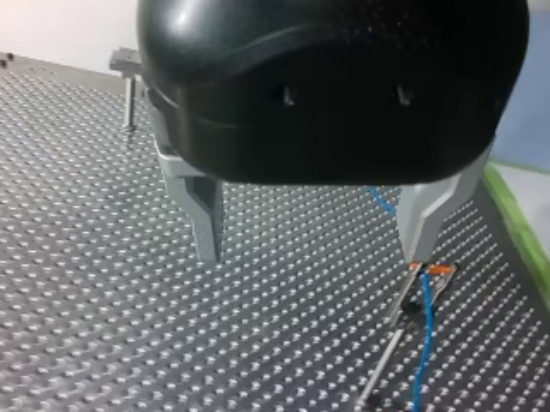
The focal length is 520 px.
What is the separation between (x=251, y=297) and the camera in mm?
525

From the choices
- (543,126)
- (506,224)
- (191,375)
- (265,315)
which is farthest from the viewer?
(543,126)

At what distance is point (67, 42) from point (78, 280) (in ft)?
2.282

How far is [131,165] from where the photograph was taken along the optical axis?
0.664m

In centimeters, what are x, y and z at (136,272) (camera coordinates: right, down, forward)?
(-13.9, 6.6, 52.2)

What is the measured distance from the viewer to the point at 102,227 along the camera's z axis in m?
0.561

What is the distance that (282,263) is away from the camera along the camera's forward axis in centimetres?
57.8

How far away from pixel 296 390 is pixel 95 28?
0.835 meters

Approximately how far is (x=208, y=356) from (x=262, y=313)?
76mm

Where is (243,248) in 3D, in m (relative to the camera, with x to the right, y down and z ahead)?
(-0.036, 0.047, 0.585)

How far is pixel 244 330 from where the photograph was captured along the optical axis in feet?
1.602

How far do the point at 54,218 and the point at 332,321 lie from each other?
0.311m

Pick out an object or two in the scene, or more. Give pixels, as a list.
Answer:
- clip [440, 270]

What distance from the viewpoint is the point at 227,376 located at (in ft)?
1.454

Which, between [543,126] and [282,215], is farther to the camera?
[543,126]

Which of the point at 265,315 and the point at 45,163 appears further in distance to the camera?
the point at 45,163

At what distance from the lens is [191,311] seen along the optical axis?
0.494m

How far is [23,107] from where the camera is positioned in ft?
2.349
